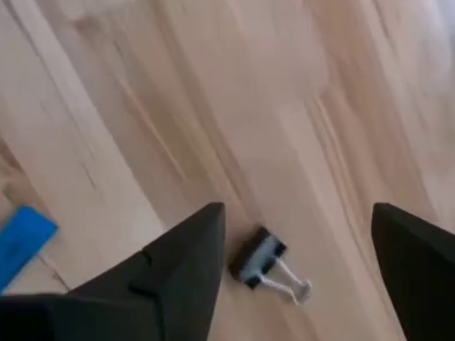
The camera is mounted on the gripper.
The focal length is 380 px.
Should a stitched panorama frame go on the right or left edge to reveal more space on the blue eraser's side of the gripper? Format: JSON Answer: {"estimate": "left"}
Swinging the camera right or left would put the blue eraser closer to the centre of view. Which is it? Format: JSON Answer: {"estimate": "left"}
